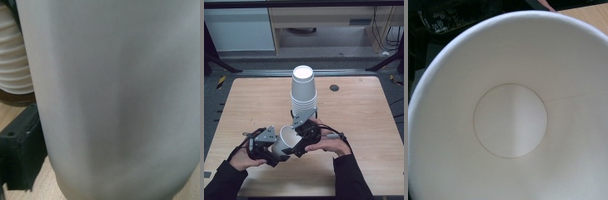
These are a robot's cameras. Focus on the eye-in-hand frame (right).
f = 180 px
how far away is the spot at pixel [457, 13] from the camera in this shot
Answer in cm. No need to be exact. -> 11 cm
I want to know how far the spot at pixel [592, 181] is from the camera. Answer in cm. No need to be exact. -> 8 cm
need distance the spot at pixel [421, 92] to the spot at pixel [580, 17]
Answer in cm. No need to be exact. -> 40 cm
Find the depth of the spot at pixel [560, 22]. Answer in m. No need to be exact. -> 0.06 m
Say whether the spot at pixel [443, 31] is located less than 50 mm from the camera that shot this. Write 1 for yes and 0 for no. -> 0
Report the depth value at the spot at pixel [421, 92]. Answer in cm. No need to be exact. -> 6 cm
